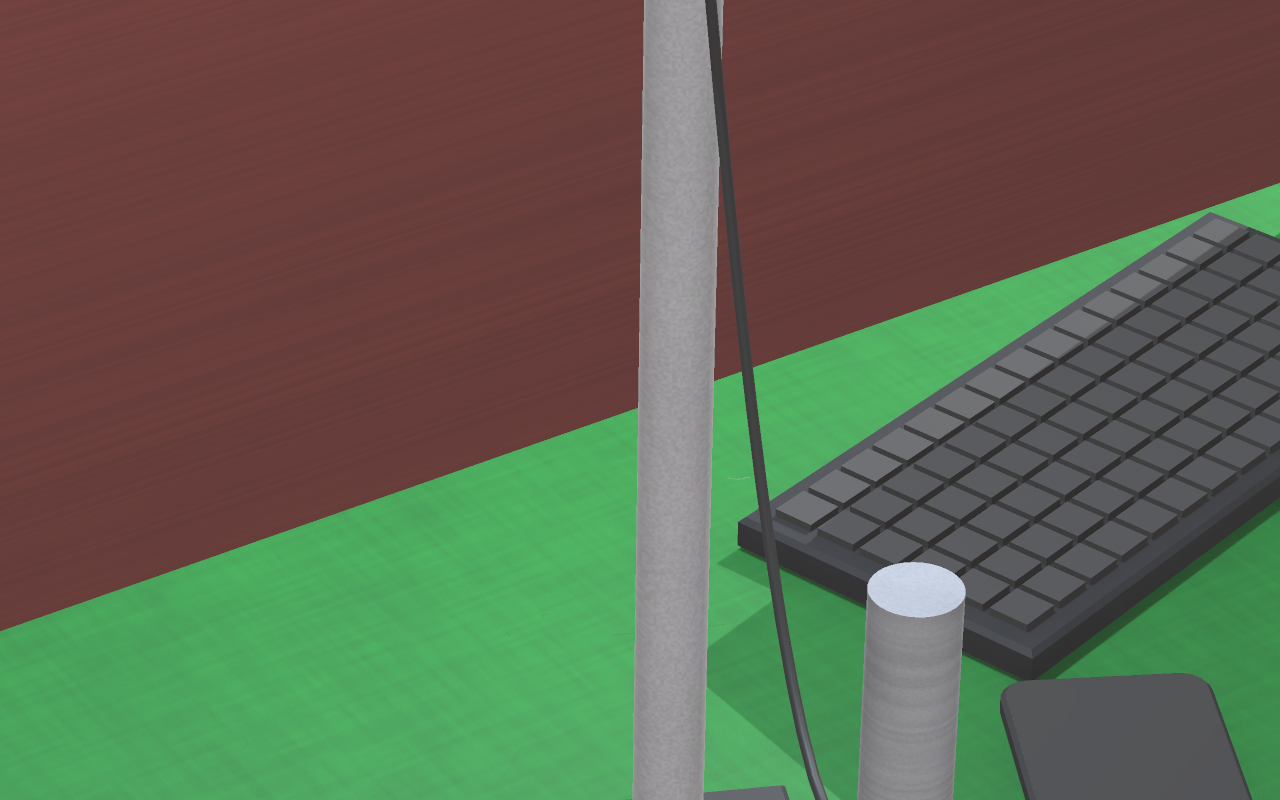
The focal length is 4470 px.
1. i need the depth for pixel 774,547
1.18 metres from the camera.
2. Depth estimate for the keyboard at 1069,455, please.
Somewhere near 1.64 metres.
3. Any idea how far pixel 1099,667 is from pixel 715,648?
Straight line: 0.13 metres.
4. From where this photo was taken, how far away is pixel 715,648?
About 1.56 metres from the camera.
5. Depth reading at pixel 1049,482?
Maybe 1.62 metres.
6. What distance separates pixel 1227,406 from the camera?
I'd estimate 1.67 metres.
